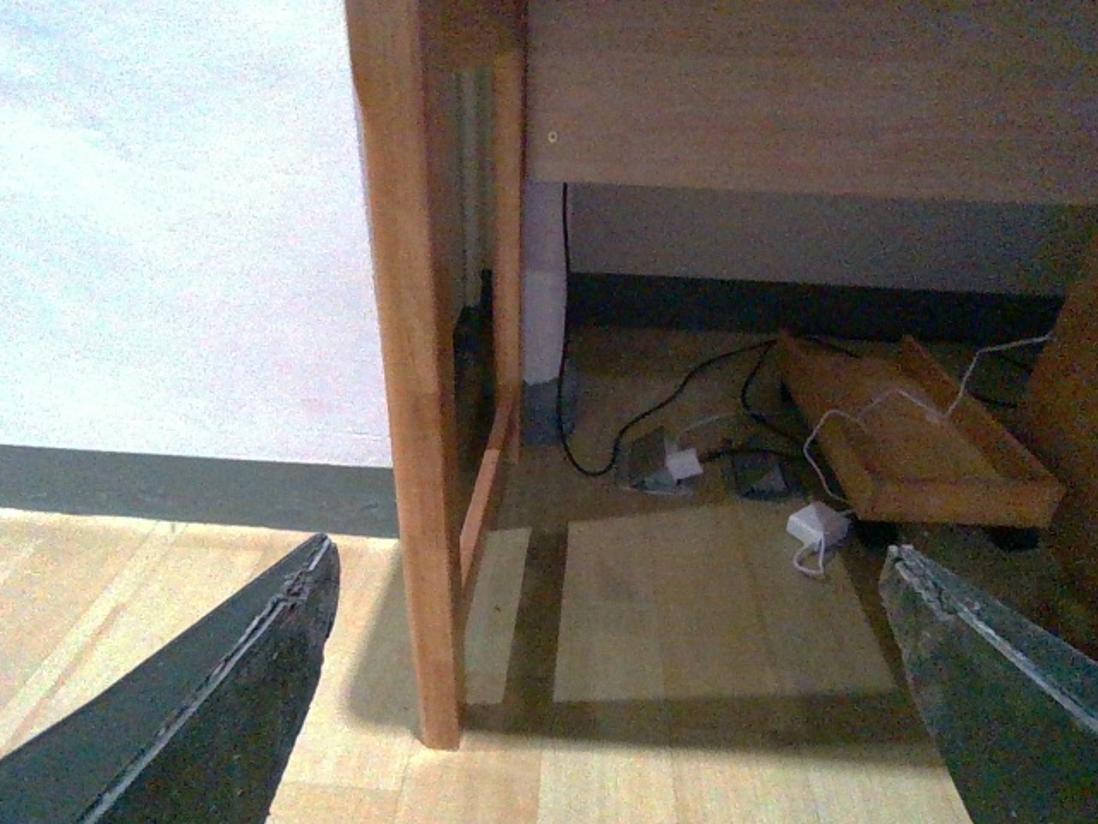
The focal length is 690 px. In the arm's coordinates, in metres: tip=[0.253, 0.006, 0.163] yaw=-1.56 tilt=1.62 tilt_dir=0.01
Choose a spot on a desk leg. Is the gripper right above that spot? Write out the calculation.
Desk leg: at (412, 378)
Spot straight below the gripper: below the image
Error right in the image ≈ -0.090 m
Error up in the image ≈ 0.312 m
Image right, in the arm's axes = (cos(yaw), sin(yaw)) = (cos(-1.56), sin(-1.56)) = (0.011, -1.000)
Image up, in the arm's axes = (-sin(yaw), cos(yaw)) = (1.000, 0.011)
Move = error right * image right + error up * image up = -0.090 * (0.011, -1.000) + 0.312 * (1.000, 0.011) = (0.311, 0.093) m
Target = tip + move = (0.253, 0.006) + (0.311, 0.093) = (0.564, 0.099) m
Length of the move = sqrt(0.311^2 + 0.093^2) = 0.325 m
Lined up (within 0.02 m)? 0.325 >= 0.02, so no
